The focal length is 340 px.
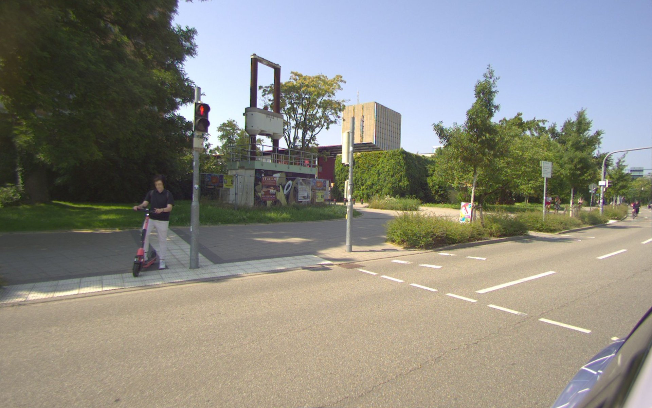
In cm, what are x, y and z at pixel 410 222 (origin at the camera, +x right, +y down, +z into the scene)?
(280, 68, 1065)

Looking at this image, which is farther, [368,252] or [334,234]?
[334,234]

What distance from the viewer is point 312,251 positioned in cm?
885

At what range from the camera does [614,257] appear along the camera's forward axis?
8.90 m

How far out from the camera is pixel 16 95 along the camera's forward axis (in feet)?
31.9

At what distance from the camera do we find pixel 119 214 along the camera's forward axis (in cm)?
1334

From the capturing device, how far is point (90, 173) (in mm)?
18481

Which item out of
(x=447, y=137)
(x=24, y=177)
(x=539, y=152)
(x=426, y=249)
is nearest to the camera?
(x=426, y=249)

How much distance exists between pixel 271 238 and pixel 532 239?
31.6 feet

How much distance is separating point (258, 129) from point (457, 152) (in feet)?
51.3

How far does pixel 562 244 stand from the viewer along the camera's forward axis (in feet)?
37.0

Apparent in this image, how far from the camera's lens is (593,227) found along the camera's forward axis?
18.8 meters

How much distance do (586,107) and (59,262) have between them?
1002 inches

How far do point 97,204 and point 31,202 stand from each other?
3.22m

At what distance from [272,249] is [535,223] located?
13.8 meters

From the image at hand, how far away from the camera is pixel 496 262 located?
8.00 metres

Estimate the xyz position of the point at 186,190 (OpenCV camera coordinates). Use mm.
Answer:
(-9850, -633, 24501)

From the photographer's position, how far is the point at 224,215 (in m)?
14.0

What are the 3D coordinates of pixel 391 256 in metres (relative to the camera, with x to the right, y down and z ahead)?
(1.79, 1.38, 8.65)

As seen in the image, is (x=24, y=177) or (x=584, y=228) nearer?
(x=24, y=177)

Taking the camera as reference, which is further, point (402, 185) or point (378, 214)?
point (402, 185)

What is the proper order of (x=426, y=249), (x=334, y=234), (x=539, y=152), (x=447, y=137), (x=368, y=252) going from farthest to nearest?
(x=539, y=152) → (x=447, y=137) → (x=334, y=234) → (x=426, y=249) → (x=368, y=252)

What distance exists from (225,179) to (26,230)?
26.7 ft
